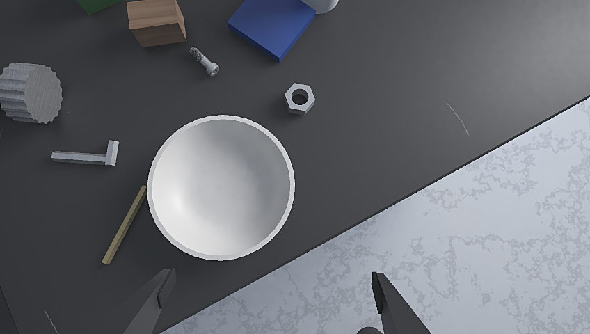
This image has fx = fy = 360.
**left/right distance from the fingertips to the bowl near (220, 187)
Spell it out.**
left: five centimetres

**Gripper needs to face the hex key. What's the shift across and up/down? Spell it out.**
left: fourteen centimetres, up: one centimetre

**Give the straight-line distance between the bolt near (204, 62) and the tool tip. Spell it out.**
eighteen centimetres

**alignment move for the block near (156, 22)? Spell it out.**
left: nine centimetres, up: nine centimetres

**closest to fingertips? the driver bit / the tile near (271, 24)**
the driver bit

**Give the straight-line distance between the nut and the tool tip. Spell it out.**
sixteen centimetres

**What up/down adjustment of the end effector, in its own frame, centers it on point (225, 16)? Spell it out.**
up: ten centimetres

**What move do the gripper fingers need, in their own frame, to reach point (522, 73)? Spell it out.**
right: eighteen centimetres, up: five centimetres, forward: eighteen centimetres

